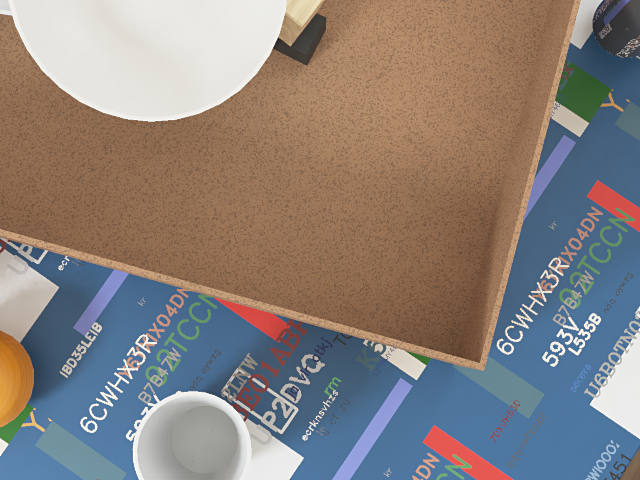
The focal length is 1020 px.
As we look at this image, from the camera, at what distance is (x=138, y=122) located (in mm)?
805

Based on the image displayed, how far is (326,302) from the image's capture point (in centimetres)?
79.3

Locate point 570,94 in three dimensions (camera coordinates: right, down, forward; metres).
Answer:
(0.199, -0.116, 0.812)

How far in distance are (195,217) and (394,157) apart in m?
0.163

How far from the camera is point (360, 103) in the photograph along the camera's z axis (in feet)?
2.649

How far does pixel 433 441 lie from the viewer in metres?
0.786

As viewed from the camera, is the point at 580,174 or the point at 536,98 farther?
the point at 580,174

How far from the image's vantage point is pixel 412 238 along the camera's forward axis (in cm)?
79.8

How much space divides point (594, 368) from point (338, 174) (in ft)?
0.819

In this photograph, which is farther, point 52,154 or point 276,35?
point 52,154

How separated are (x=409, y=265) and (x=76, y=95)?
0.927 feet

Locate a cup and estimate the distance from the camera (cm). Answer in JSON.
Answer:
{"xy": [192, 440], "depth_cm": 78.1}

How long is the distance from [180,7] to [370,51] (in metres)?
0.159

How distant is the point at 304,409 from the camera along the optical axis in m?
0.788

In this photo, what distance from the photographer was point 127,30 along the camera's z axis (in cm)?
73.8

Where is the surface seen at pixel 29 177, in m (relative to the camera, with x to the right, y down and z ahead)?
(-0.228, -0.049, 0.801)

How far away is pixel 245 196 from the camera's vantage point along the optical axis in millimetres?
800
